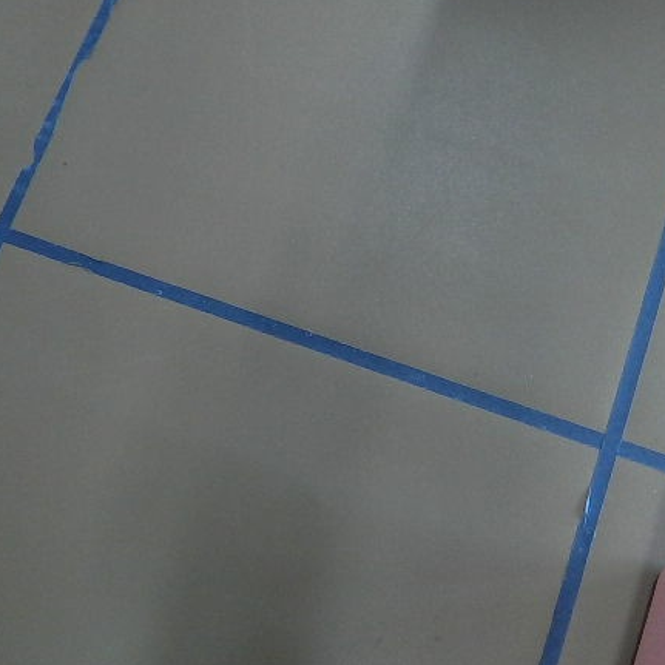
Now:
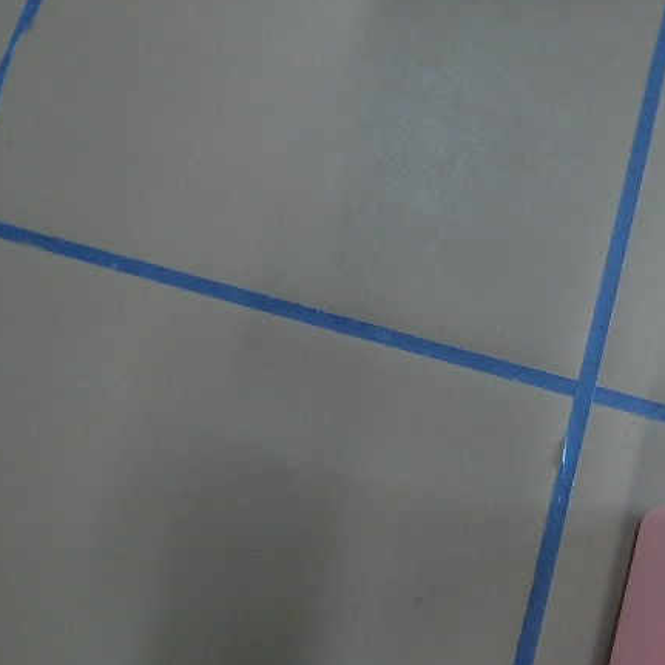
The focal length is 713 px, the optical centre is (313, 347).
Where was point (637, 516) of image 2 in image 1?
[656, 570]
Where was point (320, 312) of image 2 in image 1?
[356, 350]
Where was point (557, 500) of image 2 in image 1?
[578, 550]
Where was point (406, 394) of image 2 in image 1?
[435, 436]
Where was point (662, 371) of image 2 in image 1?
out of view
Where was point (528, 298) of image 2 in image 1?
[559, 349]
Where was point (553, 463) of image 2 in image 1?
[575, 513]
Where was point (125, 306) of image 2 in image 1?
[168, 332]
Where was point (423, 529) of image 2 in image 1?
[445, 570]
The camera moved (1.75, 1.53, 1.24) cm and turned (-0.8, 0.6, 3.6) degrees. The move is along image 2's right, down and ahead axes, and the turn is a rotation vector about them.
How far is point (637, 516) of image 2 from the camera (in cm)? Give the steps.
Same point in image 1: (656, 570)
Lens distortion: small
Corrected for the turn = (656, 570) rotated by (0.8, -0.6, -3.6) degrees = (658, 537)
Disparity in x = 658 − 637 = 21 px
Pixels from centre = 658 − 313 = 345 px
Depth = (focal length × move right − pixels from centre × move ahead) ÷ disparity = (713 × 1.75 − 345 × 1.24) ÷ 21 = (1247.75 − 427.8) ÷ 21 = 819.95 ÷ 21 = 39.0 cm
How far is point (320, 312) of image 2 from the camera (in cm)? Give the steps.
Same point in image 1: (356, 350)
Lens distortion: small
Corrected for the turn = (356, 350) rotated by (0.8, -0.6, -3.6) degrees = (348, 338)
Disparity in x = 348 − 320 = 28 px
Pixels from centre = 348 − 313 = 35 px
Depth = (focal length × move right − pixels from centre × move ahead) ÷ disparity = (713 × 1.75 − 35 × 1.24) ÷ 28 = (1247.75 − 43.4) ÷ 28 = 1204.35 ÷ 28 = 43.0 cm
